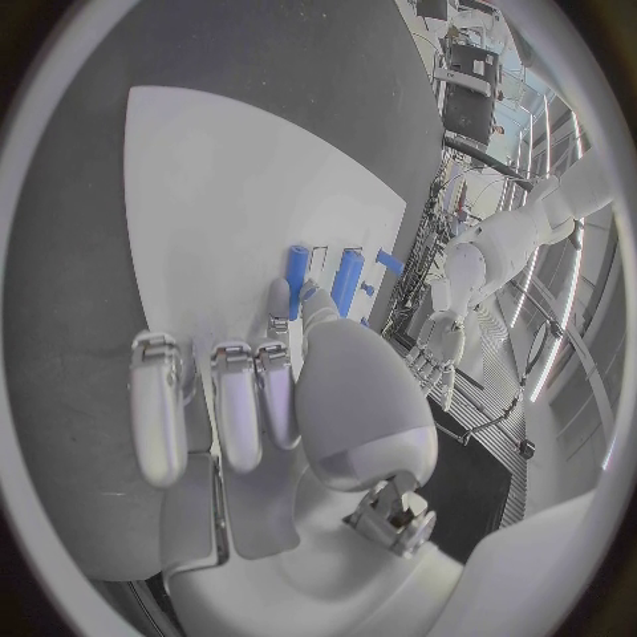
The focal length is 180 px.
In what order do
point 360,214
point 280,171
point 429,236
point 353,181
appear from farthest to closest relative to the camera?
point 429,236 → point 360,214 → point 353,181 → point 280,171

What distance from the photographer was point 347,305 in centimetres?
18.5

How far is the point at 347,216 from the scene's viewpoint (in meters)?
0.172

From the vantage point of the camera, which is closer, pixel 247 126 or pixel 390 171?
pixel 247 126

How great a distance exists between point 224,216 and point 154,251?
0.040 metres

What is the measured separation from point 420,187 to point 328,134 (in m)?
0.373

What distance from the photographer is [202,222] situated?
0.258ft

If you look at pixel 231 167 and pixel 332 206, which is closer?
pixel 231 167

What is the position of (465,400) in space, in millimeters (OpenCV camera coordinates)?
(868, 377, 762)

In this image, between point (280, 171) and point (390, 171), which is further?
point (390, 171)

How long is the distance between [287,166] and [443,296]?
1.025 ft

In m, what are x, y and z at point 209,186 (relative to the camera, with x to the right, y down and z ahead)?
(-0.053, -0.053, 0.073)

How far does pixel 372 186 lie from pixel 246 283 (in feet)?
0.559

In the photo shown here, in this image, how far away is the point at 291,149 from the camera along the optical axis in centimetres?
9.7

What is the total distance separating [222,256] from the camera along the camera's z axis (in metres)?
0.096

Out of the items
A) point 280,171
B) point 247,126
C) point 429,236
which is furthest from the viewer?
point 429,236

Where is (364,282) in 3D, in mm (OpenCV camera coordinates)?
(80, -44, 271)

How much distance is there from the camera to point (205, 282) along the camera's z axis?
0.094m

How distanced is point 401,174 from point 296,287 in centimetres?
25.3

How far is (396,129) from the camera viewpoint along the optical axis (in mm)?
172

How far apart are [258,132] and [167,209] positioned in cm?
5.8

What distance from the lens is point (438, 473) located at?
711mm

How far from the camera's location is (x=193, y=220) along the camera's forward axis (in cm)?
7.4
